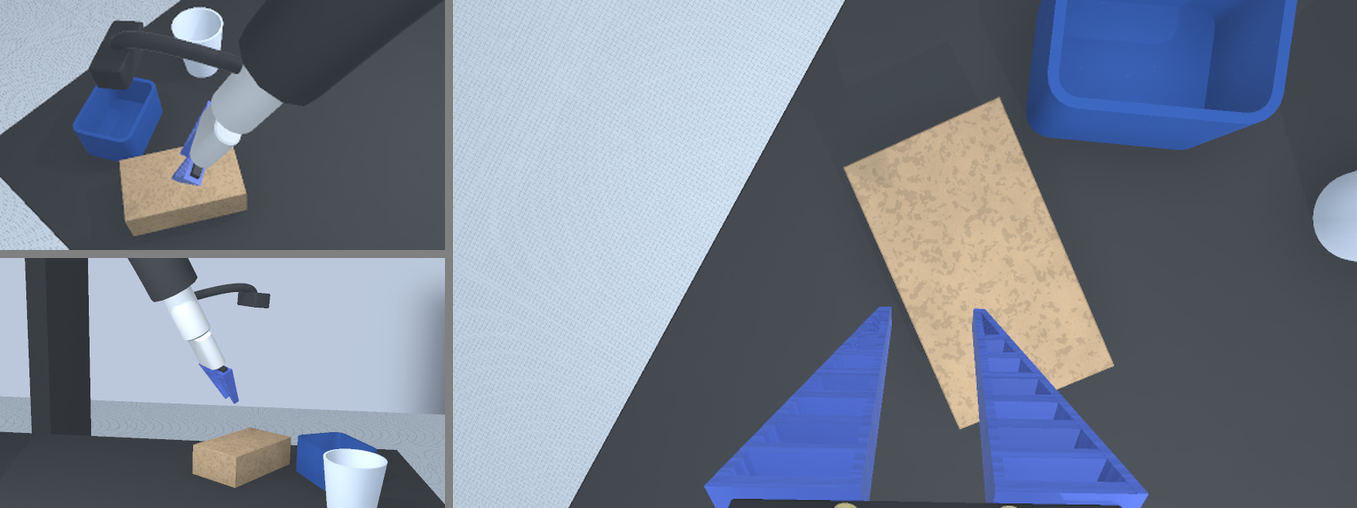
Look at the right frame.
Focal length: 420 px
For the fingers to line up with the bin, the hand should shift 5.4 inches to the right.
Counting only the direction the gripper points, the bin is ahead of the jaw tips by 6.4 inches.
